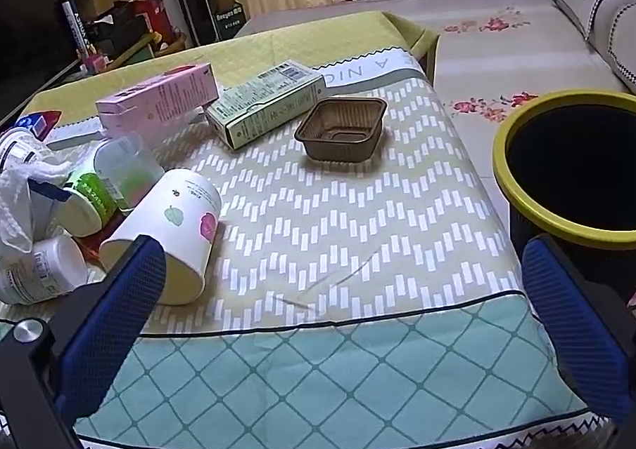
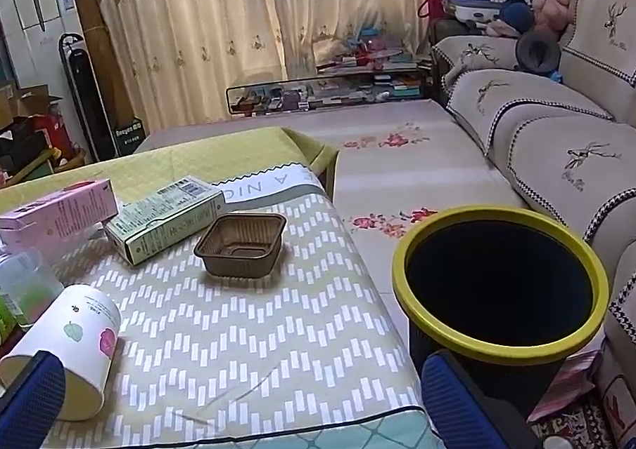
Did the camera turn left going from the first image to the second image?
No
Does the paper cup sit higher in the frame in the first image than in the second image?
Yes
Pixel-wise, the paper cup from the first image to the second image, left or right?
Left
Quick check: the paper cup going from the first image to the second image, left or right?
Left
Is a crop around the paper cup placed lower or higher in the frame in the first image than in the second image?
Higher
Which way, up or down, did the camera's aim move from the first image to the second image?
Up
